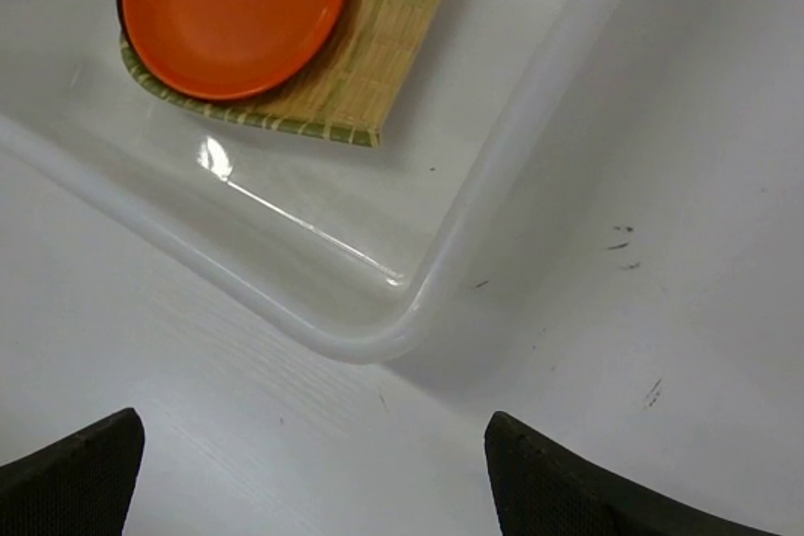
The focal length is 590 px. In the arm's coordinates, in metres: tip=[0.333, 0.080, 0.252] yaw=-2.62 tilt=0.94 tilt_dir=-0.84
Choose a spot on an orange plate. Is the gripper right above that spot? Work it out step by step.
Orange plate: pixel (217, 44)
Spot straight below the gripper: (432, 393)
Error right in the image ~ -0.130 m
Error up in the image ~ 0.225 m
Image right, in the arm's axes = (cos(yaw), sin(yaw)) = (cos(-2.62), sin(-2.62)) = (-0.867, -0.498)
Image up, in the arm's axes = (-sin(yaw), cos(yaw)) = (0.498, -0.867)
Move = error right * image right + error up * image up = -0.130 * (-0.867, -0.498) + 0.225 * (0.498, -0.867) = (0.225, -0.130) m
Goal = tip + move = (0.333, 0.080) + (0.225, -0.130) = (0.558, -0.050) m
Distance to move = sqrt(0.225**2 + (-0.130)**2) = 0.260 m
Lined up (within 0.02 m)? 0.260 >= 0.02, so no
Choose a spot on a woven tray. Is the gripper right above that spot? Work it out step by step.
Woven tray: pixel (341, 97)
Spot straight below the gripper: (432, 393)
Error right in the image ~ -0.048 m
Error up in the image ~ 0.181 m
Image right, in the arm's axes = (cos(yaw), sin(yaw)) = (cos(-2.62), sin(-2.62)) = (-0.867, -0.498)
Image up, in the arm's axes = (-sin(yaw), cos(yaw)) = (0.498, -0.867)
Move = error right * image right + error up * image up = -0.048 * (-0.867, -0.498) + 0.181 * (0.498, -0.867) = (0.132, -0.133) m
Goal = tip + move = (0.333, 0.080) + (0.132, -0.133) = (0.465, -0.053) m
Distance to move = sqrt(0.132**2 + (-0.133)**2) = 0.187 m
Lined up (within 0.02 m)? 0.187 >= 0.02, so no
